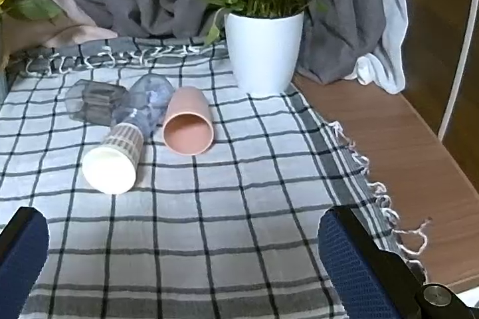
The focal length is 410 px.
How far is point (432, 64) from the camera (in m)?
0.595
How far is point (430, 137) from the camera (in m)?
0.595
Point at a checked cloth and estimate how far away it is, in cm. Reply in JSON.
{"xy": [196, 273], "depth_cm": 43.0}
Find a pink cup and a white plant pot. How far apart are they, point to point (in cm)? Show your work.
Pink cup: at (189, 123), depth ~ 61.8 cm
White plant pot: at (263, 48), depth ~ 67.5 cm
Offset in the image plane ~ 17.4 cm
Depth offset = 67.5 - 61.8 = 5.7 cm
Distance = sqrt(offset in the image plane**2 + depth offset**2) = sqrt(17.4**2 + 5.7**2) = 18.3 cm
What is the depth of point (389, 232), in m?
0.442
